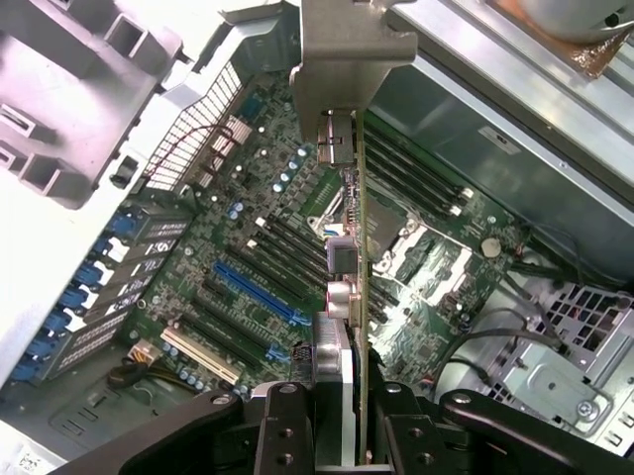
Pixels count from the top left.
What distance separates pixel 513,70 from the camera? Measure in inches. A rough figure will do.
16 inches
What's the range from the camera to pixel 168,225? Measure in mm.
321 millimeters
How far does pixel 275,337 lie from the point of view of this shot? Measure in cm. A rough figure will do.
39 centimeters
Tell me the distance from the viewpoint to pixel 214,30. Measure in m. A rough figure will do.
0.24 meters
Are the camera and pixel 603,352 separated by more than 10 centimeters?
yes
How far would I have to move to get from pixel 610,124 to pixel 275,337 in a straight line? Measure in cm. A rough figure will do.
41 centimeters
